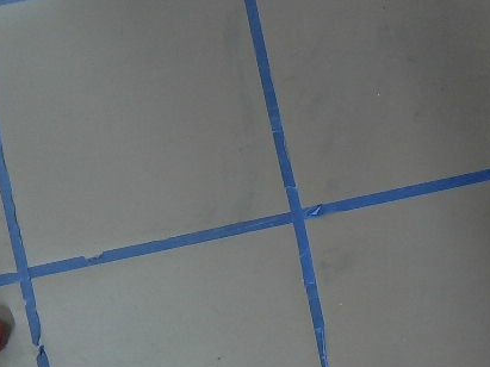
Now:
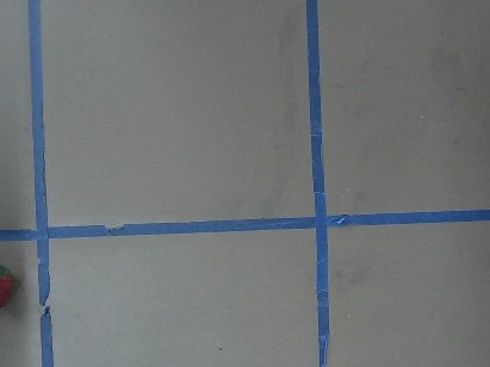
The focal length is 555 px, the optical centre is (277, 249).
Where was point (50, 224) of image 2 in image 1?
[30, 264]
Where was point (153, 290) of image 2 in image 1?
[142, 311]
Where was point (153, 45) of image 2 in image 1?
[100, 70]
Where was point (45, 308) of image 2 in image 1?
[39, 347]
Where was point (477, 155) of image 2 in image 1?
[440, 123]
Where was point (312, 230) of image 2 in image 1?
[290, 225]
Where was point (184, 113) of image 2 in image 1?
[142, 132]
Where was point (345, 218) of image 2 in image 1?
[320, 208]
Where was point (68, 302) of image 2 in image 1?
[61, 337]
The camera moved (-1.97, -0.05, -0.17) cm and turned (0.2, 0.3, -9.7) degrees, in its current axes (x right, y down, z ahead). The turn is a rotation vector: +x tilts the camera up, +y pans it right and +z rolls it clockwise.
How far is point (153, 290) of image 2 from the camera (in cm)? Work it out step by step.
Same point in image 1: (142, 311)
Lens distortion: small
With the camera's turn undone = (142, 311) rotated by (-0.2, -0.3, 9.7) degrees = (130, 289)
Disparity in x = 130 - 153 = -23 px
Pixels from centre = 130 - 277 = -147 px
Depth = (focal length · move right - pixels from centre · move ahead) / disparity = (555 · (-1.97) - (-147) · (-0.17)) / (-23) = (-1093.35 - 24.99) / (-23) = -1118.34 / (-23) = 48.6 cm
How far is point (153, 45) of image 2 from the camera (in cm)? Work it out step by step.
Same point in image 1: (100, 70)
Lens distortion: small
With the camera's turn undone = (100, 70) rotated by (-0.2, -0.3, 9.7) degrees = (130, 44)
Disparity in x = 130 - 153 = -23 px
Pixels from centre = 130 - 277 = -147 px
Depth = (focal length · move right - pixels from centre · move ahead) / disparity = (555 · (-1.97) - (-147) · (-0.17)) / (-23) = (-1093.35 - 24.99) / (-23) = -1118.34 / (-23) = 48.6 cm
